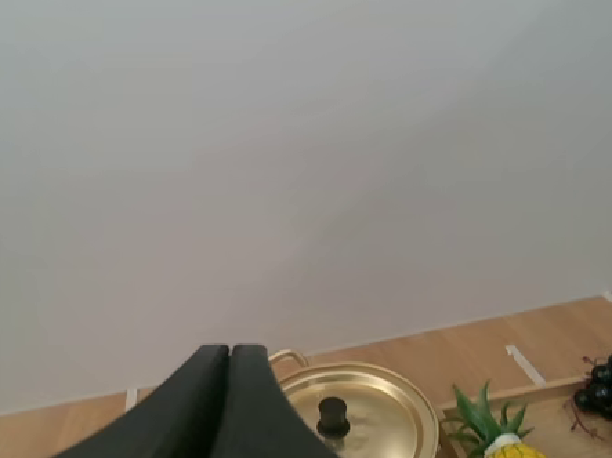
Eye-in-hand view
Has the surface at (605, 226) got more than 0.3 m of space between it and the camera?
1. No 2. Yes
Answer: 2. Yes
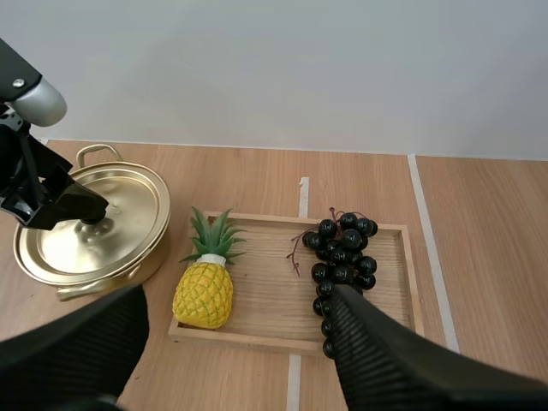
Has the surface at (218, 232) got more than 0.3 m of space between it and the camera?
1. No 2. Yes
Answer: 2. Yes
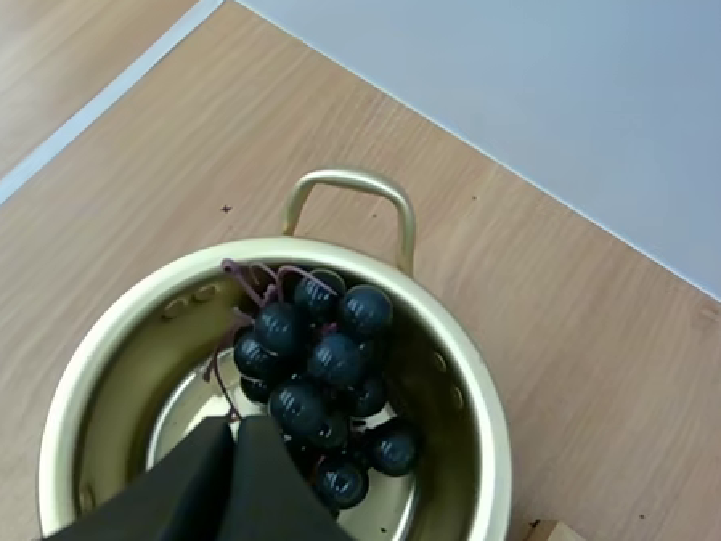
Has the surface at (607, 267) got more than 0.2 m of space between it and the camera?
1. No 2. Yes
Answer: 2. Yes
